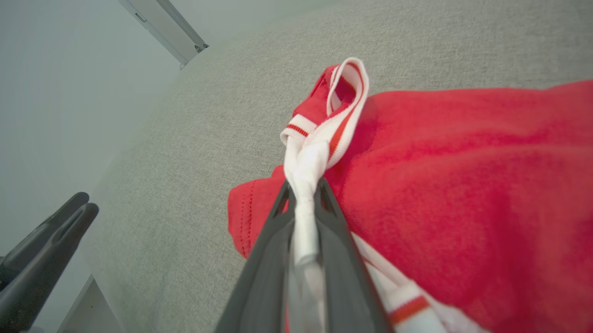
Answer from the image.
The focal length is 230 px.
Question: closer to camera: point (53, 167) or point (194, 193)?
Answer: Of point (53, 167) and point (194, 193), the camera is closer to point (194, 193).

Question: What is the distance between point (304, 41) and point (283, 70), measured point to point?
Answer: The actual distance between point (304, 41) and point (283, 70) is close to 2.3 in.

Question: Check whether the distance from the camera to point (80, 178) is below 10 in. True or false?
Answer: false

